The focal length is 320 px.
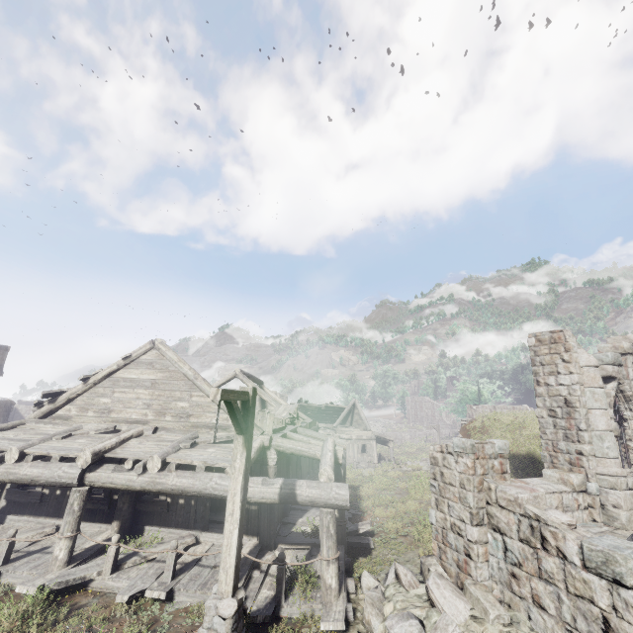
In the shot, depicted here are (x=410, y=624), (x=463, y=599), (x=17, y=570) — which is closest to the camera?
(x=410, y=624)

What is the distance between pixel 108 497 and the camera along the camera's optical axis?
398 inches

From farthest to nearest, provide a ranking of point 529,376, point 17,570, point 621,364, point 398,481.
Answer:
point 529,376, point 398,481, point 621,364, point 17,570

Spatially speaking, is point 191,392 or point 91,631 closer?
point 91,631

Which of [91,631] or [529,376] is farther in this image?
[529,376]

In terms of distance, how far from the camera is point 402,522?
11781mm

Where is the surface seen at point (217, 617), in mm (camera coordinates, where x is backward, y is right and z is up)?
(-5332, -1675, -5074)

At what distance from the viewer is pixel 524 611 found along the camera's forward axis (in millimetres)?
5957

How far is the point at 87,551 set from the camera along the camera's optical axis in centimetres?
851

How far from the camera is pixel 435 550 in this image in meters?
7.57

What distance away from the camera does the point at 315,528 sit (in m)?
11.1

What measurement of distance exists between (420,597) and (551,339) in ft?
27.5

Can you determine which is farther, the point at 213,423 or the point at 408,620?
the point at 213,423

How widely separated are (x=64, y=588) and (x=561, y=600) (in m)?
10.4

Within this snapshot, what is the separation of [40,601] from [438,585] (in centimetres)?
850

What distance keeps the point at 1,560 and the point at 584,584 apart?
41.1ft

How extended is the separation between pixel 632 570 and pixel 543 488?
4.12 meters

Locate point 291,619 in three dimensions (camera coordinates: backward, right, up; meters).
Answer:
(-6.92, -0.55, -6.63)

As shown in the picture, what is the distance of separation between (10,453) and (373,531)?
11435mm

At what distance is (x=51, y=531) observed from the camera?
30.9 ft

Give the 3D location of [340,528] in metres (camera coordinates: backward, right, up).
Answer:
(-9.57, 0.73, -6.42)

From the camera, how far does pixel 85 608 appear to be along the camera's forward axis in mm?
6926

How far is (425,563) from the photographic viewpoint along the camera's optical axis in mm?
7520
